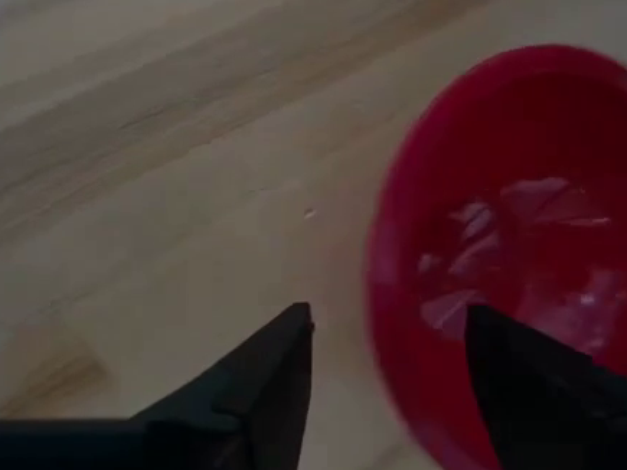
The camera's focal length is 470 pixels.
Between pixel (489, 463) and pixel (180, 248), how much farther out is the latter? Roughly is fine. 1 inch
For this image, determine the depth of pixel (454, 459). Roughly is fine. 4 inches
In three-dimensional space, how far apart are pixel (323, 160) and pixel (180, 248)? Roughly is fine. 2 inches
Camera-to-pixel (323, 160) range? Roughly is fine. 6 inches
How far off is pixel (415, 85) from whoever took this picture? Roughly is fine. 6 inches
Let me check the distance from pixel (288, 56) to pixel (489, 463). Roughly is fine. 5 inches
